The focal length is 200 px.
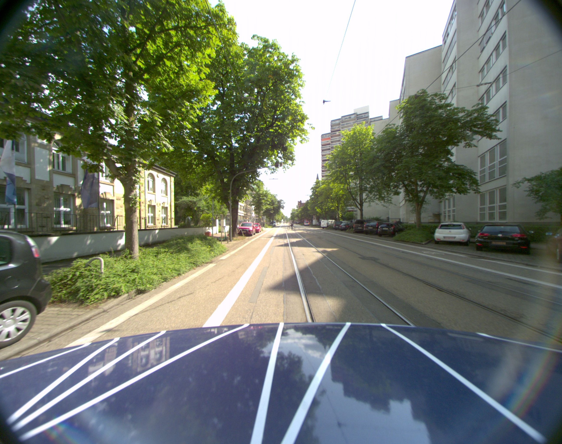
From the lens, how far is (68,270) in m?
4.76

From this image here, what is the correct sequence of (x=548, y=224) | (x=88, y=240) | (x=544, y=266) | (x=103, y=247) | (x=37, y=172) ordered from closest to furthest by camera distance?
(x=544, y=266), (x=88, y=240), (x=103, y=247), (x=37, y=172), (x=548, y=224)

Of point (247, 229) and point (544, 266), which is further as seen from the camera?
point (247, 229)

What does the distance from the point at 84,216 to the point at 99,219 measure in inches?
47.2

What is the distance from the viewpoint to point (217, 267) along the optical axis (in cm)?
787

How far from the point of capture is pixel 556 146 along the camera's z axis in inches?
557

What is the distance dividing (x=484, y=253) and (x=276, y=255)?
10408 mm

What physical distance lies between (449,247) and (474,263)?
502cm

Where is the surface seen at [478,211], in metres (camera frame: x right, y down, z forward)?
(20.03, -1.26, 20.12)

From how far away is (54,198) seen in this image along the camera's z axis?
12.9 metres

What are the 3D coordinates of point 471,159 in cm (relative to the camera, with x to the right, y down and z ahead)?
(1946, -667, 2031)

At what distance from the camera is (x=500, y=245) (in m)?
9.27

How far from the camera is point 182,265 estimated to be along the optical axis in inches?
277

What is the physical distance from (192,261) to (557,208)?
20.3m

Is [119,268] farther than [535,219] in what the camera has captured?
No

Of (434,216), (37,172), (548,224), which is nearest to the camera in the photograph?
(37,172)

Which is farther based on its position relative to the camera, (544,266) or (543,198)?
(543,198)

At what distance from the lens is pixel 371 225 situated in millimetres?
22271

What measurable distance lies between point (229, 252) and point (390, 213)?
44871mm

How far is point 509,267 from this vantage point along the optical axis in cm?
717

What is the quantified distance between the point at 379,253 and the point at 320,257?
3412 millimetres

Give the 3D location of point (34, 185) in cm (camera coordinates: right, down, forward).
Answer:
(-1445, -226, 1152)

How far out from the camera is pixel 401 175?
47.2 ft
